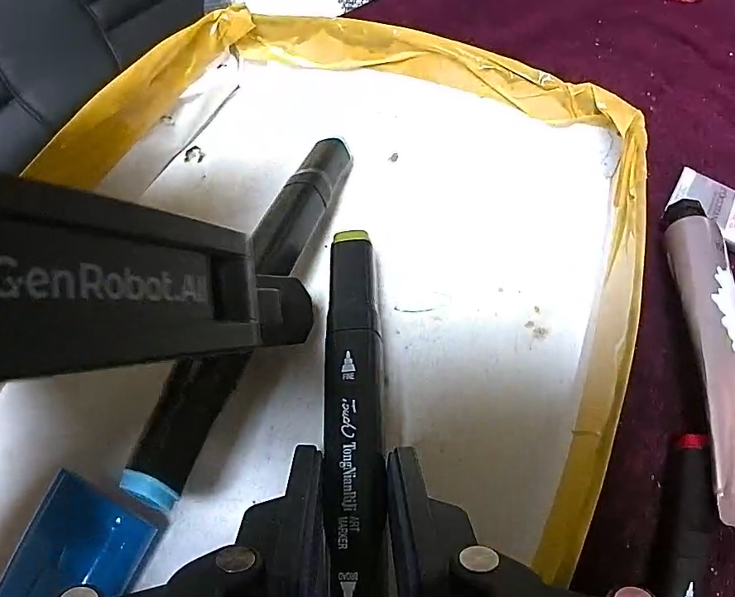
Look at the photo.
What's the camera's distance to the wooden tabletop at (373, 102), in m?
Not in view.
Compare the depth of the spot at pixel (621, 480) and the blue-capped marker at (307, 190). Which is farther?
The blue-capped marker at (307, 190).
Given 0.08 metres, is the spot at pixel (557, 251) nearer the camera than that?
No.
